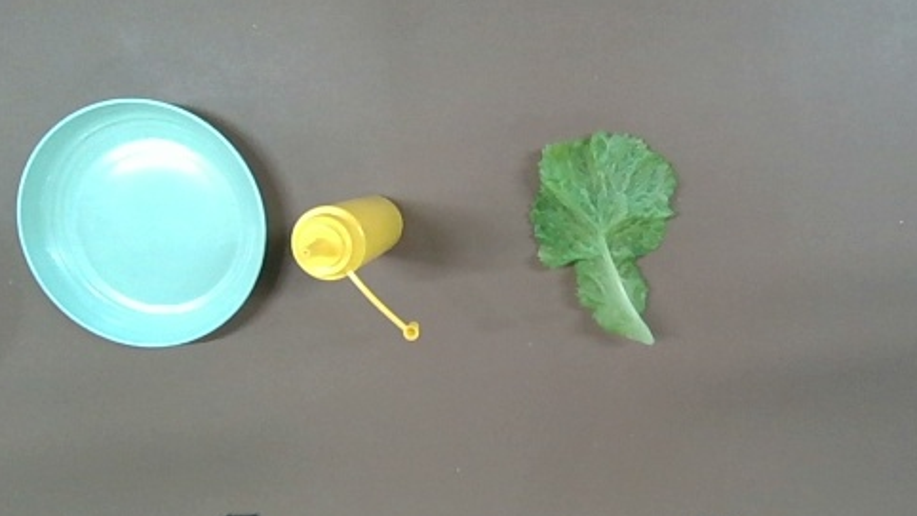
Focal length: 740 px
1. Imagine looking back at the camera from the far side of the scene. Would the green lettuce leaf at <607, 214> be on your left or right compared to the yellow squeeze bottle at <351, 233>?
left
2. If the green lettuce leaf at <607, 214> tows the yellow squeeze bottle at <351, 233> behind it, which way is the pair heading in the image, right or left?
right
